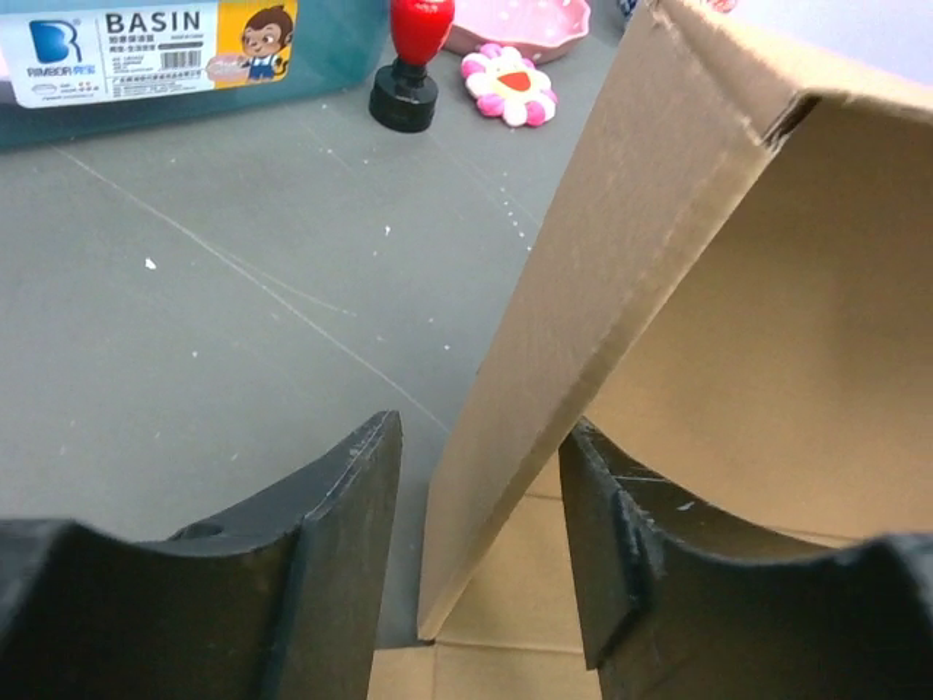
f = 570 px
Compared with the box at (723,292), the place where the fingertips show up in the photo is lower.
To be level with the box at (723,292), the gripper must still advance 3.7 centimeters.
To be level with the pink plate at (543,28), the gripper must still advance 42.8 centimeters.
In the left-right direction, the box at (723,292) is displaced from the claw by 7.1 centimeters to the right.
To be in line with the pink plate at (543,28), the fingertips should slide 5.2 centimeters to the right.
